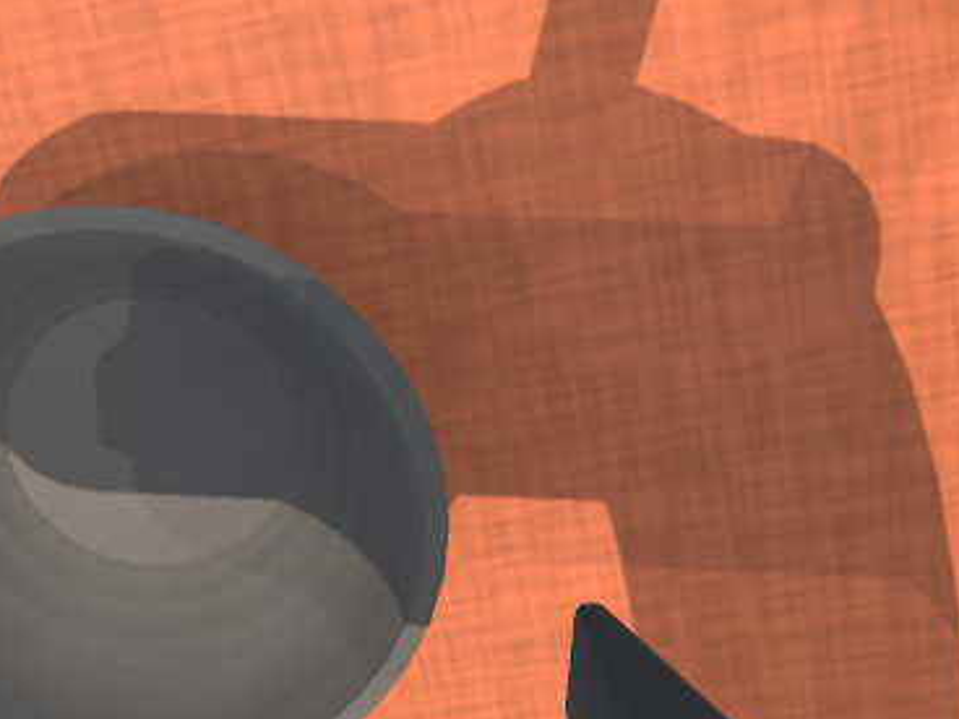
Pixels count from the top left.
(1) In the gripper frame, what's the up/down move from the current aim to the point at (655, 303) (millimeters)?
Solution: up: 19
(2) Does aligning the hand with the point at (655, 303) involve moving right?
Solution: Yes
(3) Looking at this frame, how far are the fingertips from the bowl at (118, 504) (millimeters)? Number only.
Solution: 68
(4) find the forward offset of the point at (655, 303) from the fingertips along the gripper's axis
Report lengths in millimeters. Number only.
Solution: 64
